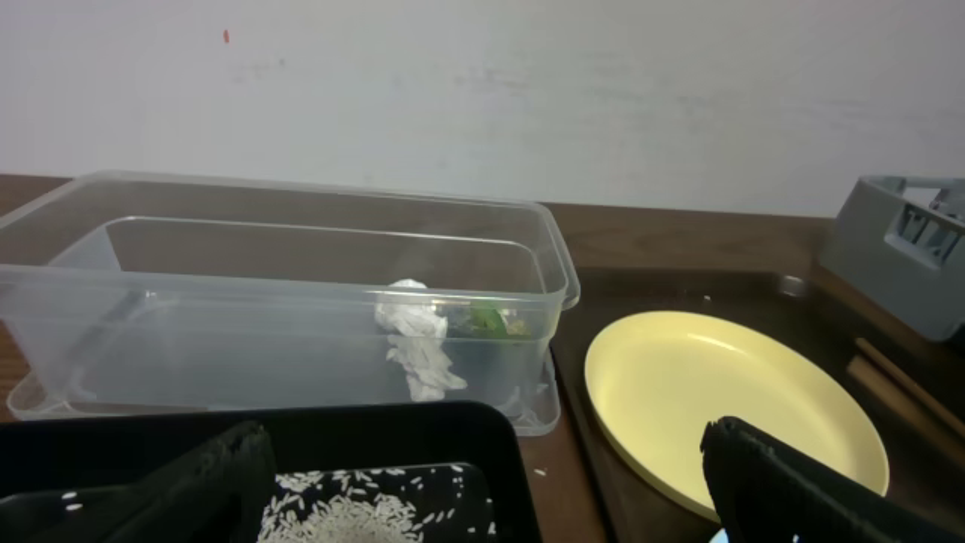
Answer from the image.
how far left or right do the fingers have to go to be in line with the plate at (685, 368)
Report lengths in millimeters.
Right: 149 mm
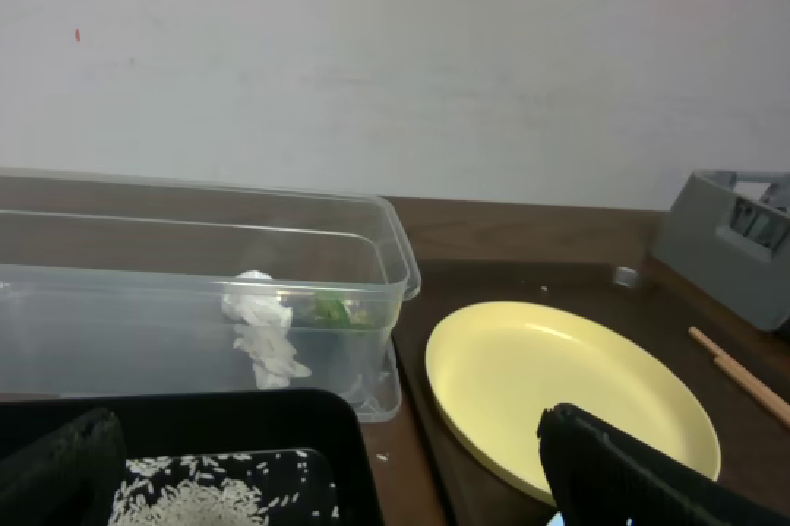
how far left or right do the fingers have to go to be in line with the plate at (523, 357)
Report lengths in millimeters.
Right: 149 mm
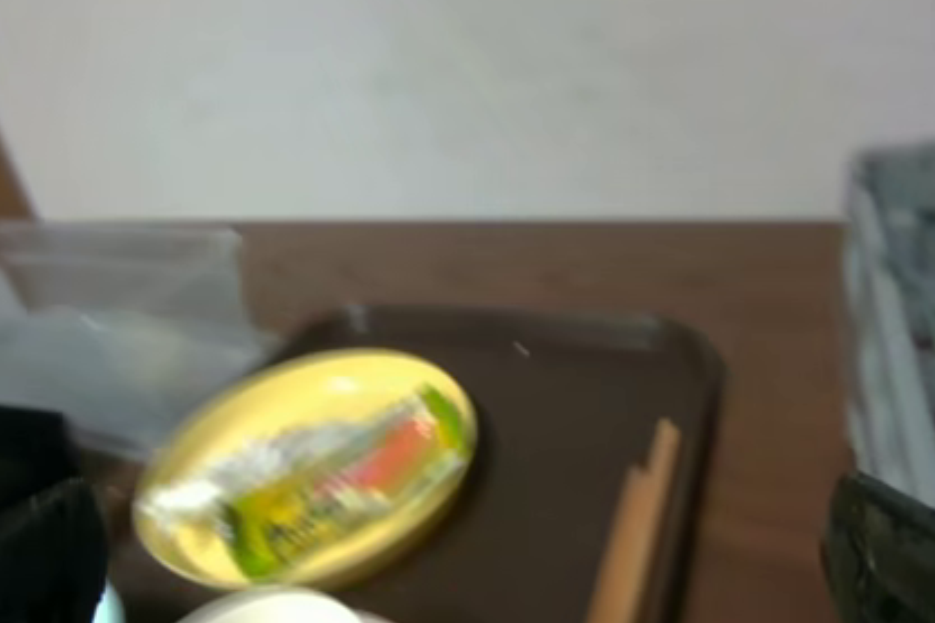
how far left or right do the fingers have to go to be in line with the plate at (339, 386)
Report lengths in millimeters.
Left: 73 mm
